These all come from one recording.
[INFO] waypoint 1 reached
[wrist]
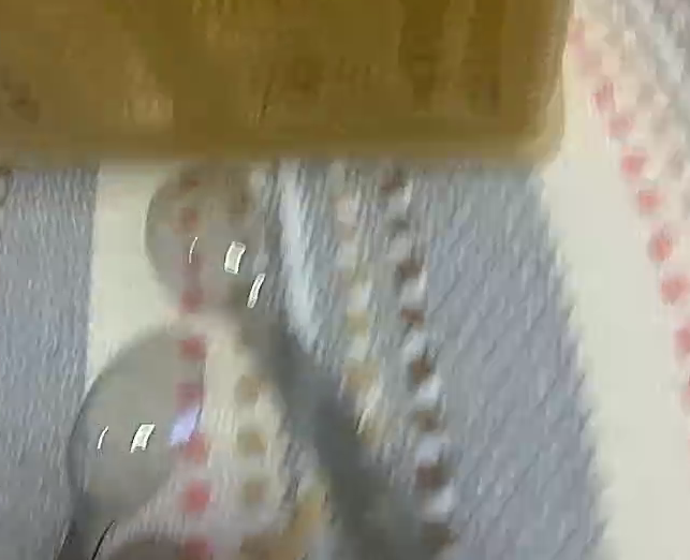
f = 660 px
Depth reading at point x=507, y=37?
That's 15.8 centimeters.
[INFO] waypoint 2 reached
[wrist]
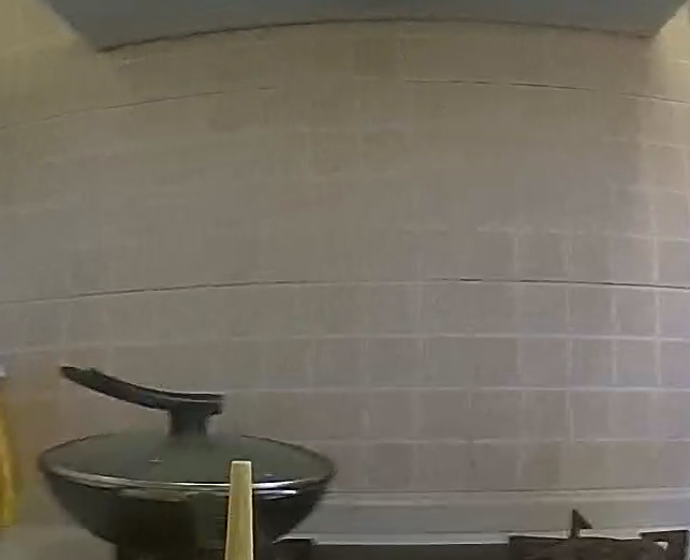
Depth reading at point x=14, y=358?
Roughly 94.0 centimeters from the viewpoint.
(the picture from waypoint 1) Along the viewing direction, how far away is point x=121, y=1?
Looks like 15.0 centimeters.
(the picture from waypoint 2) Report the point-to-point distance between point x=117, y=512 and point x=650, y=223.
Close to 83.3 centimeters.
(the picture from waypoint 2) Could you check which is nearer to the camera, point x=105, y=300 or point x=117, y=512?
The nearer one is point x=117, y=512.
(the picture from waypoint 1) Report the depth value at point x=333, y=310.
Roughly 17.1 centimeters.
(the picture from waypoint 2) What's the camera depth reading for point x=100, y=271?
Maybe 94.8 centimeters.
